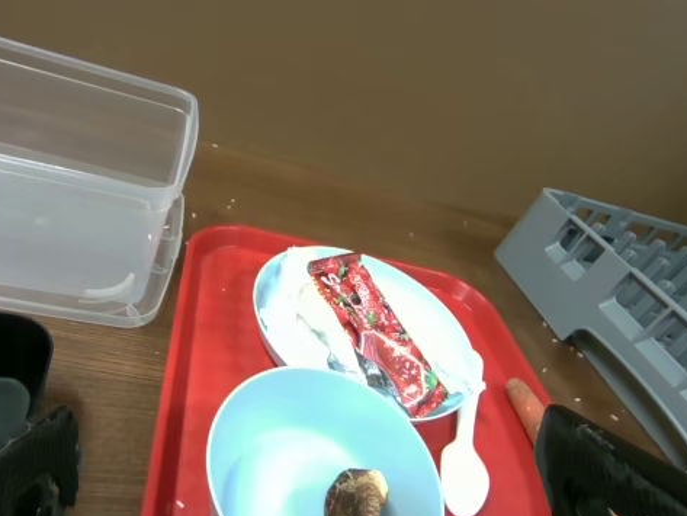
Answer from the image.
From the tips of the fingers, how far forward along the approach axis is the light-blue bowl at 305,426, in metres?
Roughly 0.141 metres ahead of the tips.
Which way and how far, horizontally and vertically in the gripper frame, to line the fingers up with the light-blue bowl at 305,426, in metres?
Move 0.003 metres left and 0.141 metres down.
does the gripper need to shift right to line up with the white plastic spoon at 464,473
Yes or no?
Yes
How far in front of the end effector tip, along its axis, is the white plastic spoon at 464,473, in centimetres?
Approx. 13.8 centimetres.
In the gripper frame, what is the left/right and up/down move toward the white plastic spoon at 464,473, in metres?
Go 0.097 metres right and 0.178 metres down.
